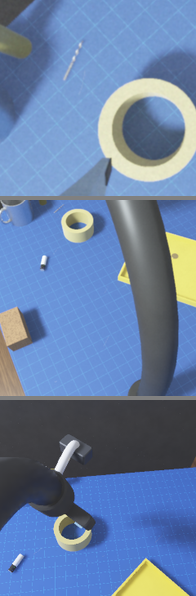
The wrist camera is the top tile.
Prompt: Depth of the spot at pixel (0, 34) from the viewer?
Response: 32.2 centimeters

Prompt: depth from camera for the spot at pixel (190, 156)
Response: 26.4 centimeters

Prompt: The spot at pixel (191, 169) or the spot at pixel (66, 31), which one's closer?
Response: The spot at pixel (191, 169)

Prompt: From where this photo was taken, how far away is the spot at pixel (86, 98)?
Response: 35.2 centimeters

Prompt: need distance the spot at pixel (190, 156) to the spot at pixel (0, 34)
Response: 23.2 centimeters

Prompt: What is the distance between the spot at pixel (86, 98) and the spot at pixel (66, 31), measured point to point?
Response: 8.7 centimeters

